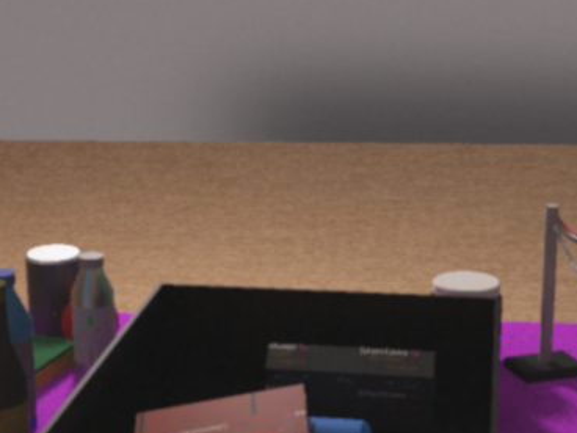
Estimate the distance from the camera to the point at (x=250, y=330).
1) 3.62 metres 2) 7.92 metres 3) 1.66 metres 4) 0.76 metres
3
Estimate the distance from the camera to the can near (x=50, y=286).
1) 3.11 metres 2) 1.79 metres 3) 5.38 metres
2
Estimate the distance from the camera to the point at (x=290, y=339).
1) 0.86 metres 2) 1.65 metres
2
